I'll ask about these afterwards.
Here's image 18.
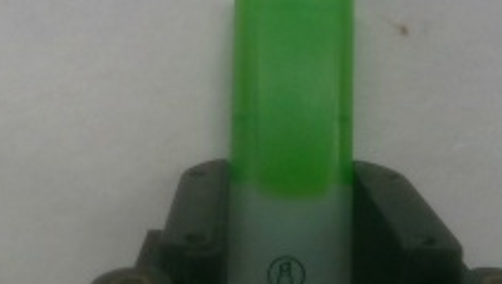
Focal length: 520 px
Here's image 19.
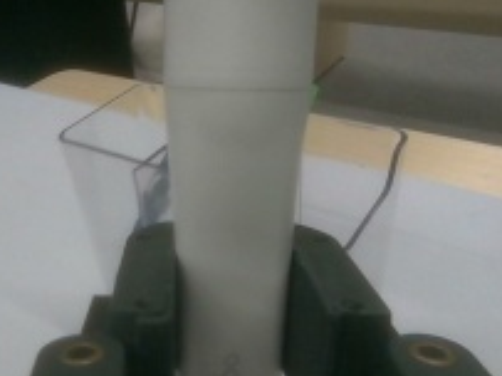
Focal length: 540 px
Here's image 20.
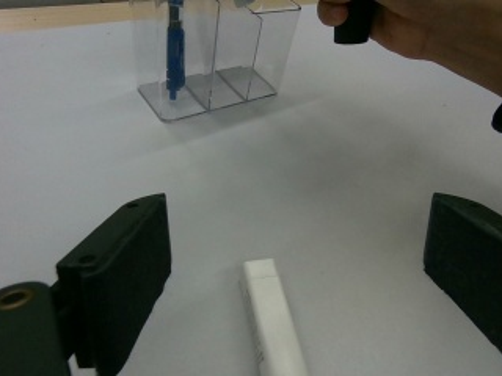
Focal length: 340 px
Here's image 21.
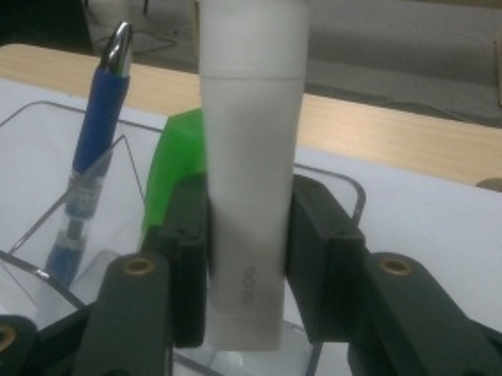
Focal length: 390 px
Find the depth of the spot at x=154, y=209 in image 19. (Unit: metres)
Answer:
0.210 m or so.
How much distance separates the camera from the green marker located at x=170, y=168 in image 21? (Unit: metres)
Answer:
0.092 m or so.
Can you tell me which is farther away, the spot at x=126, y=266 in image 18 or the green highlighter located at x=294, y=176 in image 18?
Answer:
The more distant is the spot at x=126, y=266 in image 18.
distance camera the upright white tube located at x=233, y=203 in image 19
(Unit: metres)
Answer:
The upright white tube located at x=233, y=203 in image 19 sits about 0.080 m away.
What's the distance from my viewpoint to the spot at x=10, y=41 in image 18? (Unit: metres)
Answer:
0.112 m, roughly.
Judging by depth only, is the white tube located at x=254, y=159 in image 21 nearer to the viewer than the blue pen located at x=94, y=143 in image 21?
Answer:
Yes
